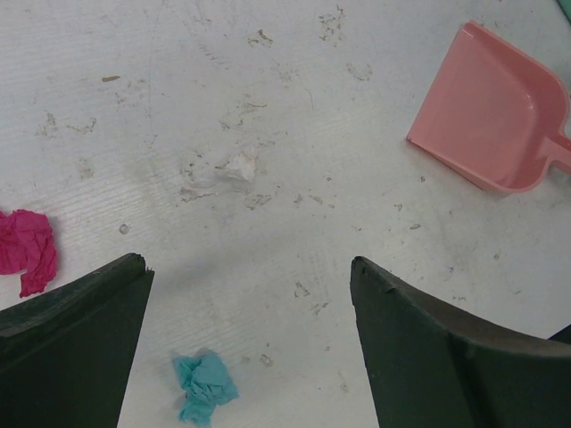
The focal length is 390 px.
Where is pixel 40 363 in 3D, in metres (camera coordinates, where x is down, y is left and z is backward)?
(0.031, 0.050, -0.075)

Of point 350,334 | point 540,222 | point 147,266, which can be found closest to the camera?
point 147,266

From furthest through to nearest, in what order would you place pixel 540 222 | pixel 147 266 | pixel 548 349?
pixel 540 222 > pixel 147 266 > pixel 548 349

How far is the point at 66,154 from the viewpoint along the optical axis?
25.8 centimetres

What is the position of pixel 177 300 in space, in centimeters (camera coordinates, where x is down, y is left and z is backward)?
(6.3, 7.8, -27.5)

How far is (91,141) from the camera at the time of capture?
0.26 metres

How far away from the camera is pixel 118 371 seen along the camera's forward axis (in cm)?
11.5

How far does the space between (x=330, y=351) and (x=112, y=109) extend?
250mm

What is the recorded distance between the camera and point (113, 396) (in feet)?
0.37

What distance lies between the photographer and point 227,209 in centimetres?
29.4

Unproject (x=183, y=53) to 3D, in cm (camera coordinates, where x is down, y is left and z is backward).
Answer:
(-12.4, 7.9, -29.3)

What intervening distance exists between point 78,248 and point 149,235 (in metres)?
0.05

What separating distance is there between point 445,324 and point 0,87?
0.30 meters

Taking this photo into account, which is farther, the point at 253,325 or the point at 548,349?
the point at 253,325

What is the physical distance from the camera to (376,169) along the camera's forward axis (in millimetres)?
344

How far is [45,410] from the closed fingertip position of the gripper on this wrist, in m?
0.08

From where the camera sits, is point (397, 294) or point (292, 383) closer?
point (397, 294)

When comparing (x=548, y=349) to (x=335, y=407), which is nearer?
(x=548, y=349)

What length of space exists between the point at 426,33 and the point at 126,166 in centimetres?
30.4

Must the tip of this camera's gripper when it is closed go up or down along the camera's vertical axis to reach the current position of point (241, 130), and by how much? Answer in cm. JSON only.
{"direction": "up", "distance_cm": 8.4}

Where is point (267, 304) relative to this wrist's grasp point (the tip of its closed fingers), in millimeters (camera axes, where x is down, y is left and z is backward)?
(51, -1, -150)

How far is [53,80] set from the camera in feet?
0.85

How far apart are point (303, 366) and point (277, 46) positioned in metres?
0.26

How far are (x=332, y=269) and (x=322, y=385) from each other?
0.09 meters

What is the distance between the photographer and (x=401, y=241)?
34.6 centimetres

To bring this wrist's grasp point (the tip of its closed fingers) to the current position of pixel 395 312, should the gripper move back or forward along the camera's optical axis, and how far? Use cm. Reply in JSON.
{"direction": "back", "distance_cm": 5.0}

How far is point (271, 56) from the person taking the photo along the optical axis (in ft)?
1.05
